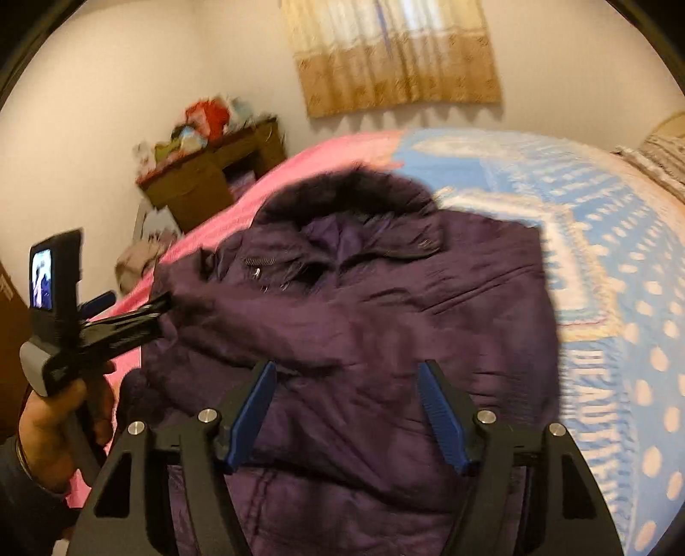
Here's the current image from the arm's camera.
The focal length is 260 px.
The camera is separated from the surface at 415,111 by 1.36 meters.
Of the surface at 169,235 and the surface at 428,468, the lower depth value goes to the surface at 428,468.
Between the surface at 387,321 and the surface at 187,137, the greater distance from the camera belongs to the surface at 187,137.
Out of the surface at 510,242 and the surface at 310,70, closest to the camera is the surface at 510,242.
